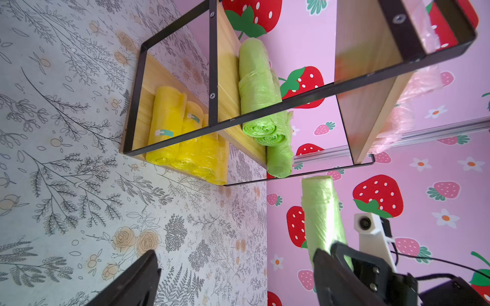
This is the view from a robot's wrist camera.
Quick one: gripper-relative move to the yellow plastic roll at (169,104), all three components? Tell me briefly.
12cm left, 3cm up and 24cm forward, gripper frame.
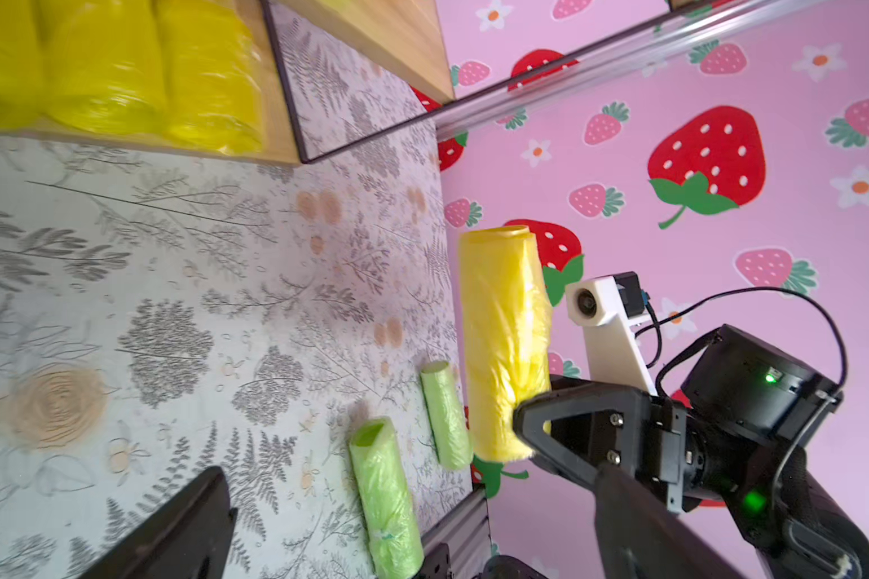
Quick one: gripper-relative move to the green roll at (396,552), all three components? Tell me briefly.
2cm left, 30cm down and 15cm forward, gripper frame.
